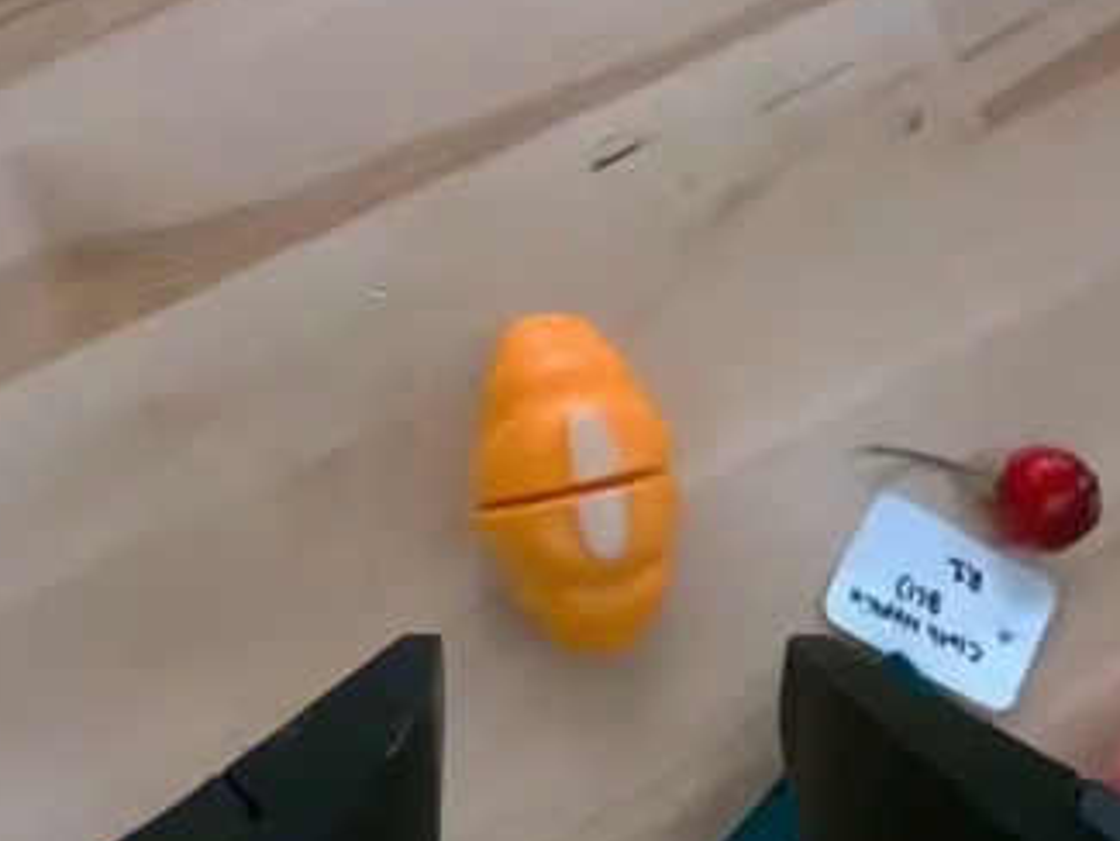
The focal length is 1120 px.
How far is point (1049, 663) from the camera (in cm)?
27.0
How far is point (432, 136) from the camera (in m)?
0.251
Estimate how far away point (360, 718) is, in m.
0.085
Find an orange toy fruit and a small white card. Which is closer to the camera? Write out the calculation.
Orange toy fruit: at (573, 436), depth: about 22.3 cm
Small white card: at (932, 598), depth: about 26.4 cm
Depths: 22.3 < 26.4
Closer: orange toy fruit
